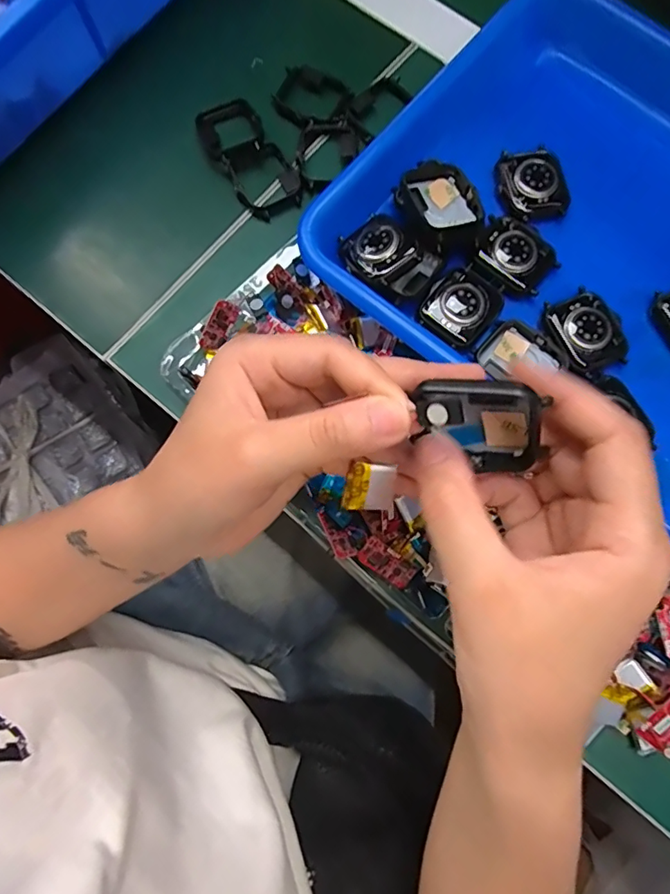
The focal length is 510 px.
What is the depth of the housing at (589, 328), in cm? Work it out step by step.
Edge pixels: (566, 299), (600, 373)
Real size ≈ 4.4 cm
Size in pixels = √((600 − 566)² + (373 − 299)²) = 81 px
Depth = focal length × real size / size in pixels = 510 × 4.4 / 81 = 27.7 cm
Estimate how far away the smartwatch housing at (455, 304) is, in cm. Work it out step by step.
Edge pixels: (480, 278), (438, 337)
Real size ≈ 3.9 cm
Size in pixels = √((480 − 438)² + (337 − 278)²) = 72 px
Depth = focal length × real size / size in pixels = 510 × 3.9 / 72 = 27.6 cm
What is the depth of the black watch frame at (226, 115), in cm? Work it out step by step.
Edge pixels: (196, 130), (264, 130)
Real size ≈ 4.3 cm
Size in pixels = 264 − 196 = 68 px
Depth = focal length × real size / size in pixels = 510 × 4.3 / 68 = 32.2 cm
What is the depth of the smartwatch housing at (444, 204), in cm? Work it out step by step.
Edge pixels: (416, 165), (466, 245)
Real size ≈ 5.1 cm
Size in pixels = √((466 − 416)² + (245 − 165)²) = 94 px
Depth = focal length × real size / size in pixels = 510 × 5.1 / 94 = 27.7 cm
